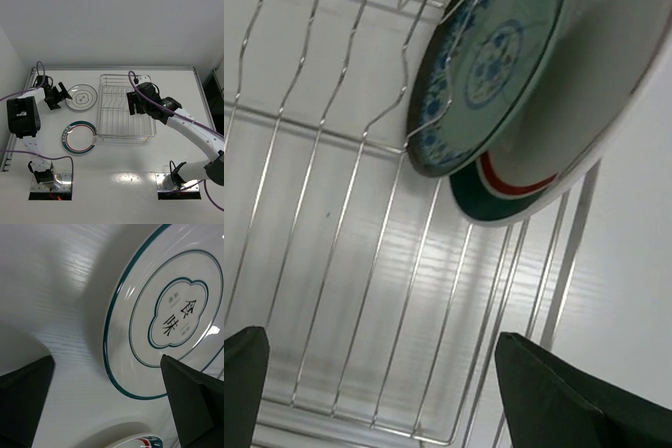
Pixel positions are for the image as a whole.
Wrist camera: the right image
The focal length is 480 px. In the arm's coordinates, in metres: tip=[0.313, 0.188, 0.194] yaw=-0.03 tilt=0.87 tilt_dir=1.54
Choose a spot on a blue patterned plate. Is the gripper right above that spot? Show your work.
Blue patterned plate: at (489, 62)
Where the gripper would land: (380, 308)
Gap right in the picture ≈ 0.065 m
Gap up in the picture ≈ 0.148 m
Picture right, in the arm's axes = (cos(yaw), sin(yaw)) = (cos(-0.03), sin(-0.03)) = (1.000, -0.030)
Picture up, in the arm's axes = (-sin(yaw), cos(yaw)) = (0.030, 1.000)
Move = gap right × picture right + gap up × picture up = 0.065 × (1.000, -0.030) + 0.148 × (0.030, 1.000) = (0.069, 0.146) m
Goal = tip + move = (0.313, 0.188) + (0.069, 0.146) = (0.382, 0.334) m
Length of the move = √(0.069² + 0.146²) = 0.161 m
Lined up (within 0.02 m)? 0.161 ≥ 0.02, so no
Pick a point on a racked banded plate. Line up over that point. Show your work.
Racked banded plate: at (609, 75)
Where the gripper would land: (380, 308)
Gap right in the picture ≈ 0.099 m
Gap up in the picture ≈ 0.107 m
Picture right, in the arm's axes = (cos(yaw), sin(yaw)) = (cos(-0.03), sin(-0.03)) = (1.000, -0.030)
Picture up, in the arm's axes = (-sin(yaw), cos(yaw)) = (0.030, 1.000)
Move = gap right × picture right + gap up × picture up = 0.099 × (1.000, -0.030) + 0.107 × (0.030, 1.000) = (0.102, 0.104) m
Goal = tip + move = (0.313, 0.188) + (0.102, 0.104) = (0.415, 0.292) m
Length of the move = √(0.102² + 0.104²) = 0.146 m
Lined up already (within 0.02 m)? 0.146 ≥ 0.02, so no
